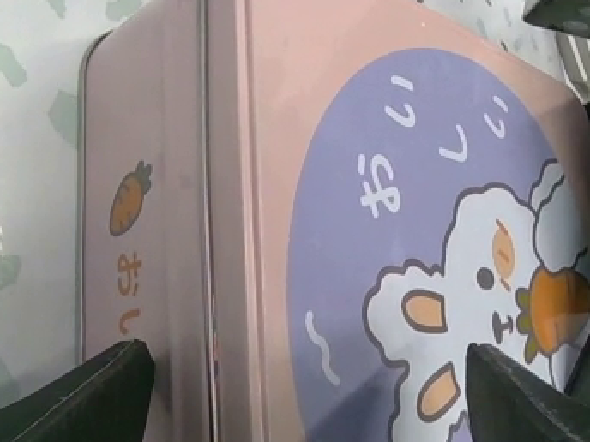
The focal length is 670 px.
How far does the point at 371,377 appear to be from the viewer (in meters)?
0.15

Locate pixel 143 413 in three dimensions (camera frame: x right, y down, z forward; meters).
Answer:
(-0.032, 0.040, 0.141)

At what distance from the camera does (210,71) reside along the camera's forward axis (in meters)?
0.14

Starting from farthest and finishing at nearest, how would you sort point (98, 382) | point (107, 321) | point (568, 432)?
point (107, 321) > point (98, 382) > point (568, 432)

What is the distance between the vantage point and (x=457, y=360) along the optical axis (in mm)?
173

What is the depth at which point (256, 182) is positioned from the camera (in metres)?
0.13

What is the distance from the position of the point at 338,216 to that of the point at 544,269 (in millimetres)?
105

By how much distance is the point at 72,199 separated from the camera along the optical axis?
18.4 cm

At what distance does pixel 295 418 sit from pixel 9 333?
80 mm

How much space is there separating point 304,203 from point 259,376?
0.04 m

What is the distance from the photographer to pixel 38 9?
0.19 metres

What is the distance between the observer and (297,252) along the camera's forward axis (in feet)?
0.45

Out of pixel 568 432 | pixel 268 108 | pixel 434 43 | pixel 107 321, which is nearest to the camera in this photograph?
pixel 568 432

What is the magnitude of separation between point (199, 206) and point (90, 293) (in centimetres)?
5.4

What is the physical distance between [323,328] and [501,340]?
7.9 centimetres

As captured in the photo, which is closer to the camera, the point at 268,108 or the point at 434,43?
the point at 268,108

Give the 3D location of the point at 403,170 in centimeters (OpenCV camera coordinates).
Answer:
(2.8, -1.3, 17.0)

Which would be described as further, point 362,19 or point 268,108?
point 362,19

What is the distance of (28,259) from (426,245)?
0.332 ft

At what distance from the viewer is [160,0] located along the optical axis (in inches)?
6.44

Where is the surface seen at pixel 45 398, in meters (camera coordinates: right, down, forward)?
(-0.040, 0.029, 0.109)

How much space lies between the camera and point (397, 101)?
173 millimetres

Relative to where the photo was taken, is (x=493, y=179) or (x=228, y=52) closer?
(x=228, y=52)
